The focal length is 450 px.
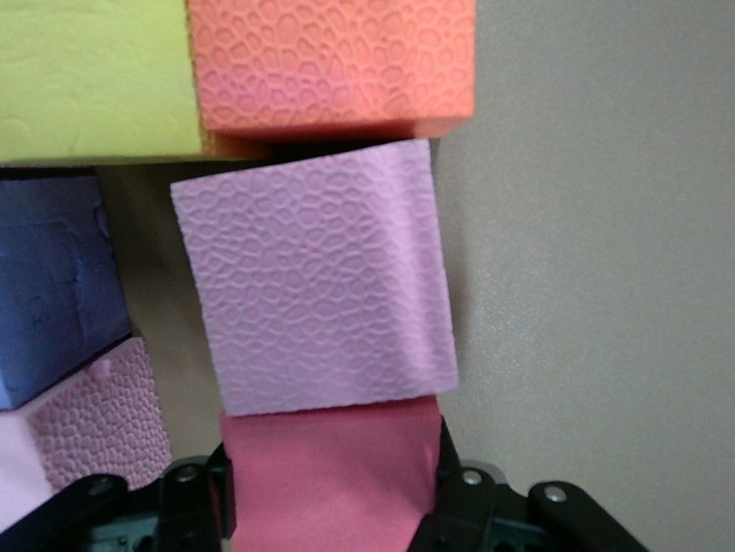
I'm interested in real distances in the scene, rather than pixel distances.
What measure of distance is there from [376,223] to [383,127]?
0.076 feet

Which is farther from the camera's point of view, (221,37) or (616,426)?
(616,426)

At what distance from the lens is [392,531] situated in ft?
0.42

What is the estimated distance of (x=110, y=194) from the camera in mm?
164

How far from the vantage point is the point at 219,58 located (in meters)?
0.09

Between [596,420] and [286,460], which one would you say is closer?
[286,460]

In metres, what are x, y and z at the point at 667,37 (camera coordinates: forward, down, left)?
(0.142, -0.078, -0.096)

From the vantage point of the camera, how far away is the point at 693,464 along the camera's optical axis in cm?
17.9

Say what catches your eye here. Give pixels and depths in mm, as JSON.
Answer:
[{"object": "red block", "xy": [327, 476], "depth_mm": 123}, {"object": "purple block", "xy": [319, 282], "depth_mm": 103}, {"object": "yellow block", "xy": [93, 75], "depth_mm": 99}]

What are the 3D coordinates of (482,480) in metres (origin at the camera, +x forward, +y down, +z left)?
(0.113, 0.051, -0.028)

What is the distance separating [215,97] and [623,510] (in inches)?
8.49

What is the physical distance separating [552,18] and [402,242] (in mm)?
102

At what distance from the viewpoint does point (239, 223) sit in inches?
3.96

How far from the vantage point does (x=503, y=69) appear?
0.482ft

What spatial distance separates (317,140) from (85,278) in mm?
94

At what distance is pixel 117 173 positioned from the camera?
0.531 ft

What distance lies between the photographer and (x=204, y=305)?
10.6cm

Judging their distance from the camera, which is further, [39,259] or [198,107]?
[39,259]
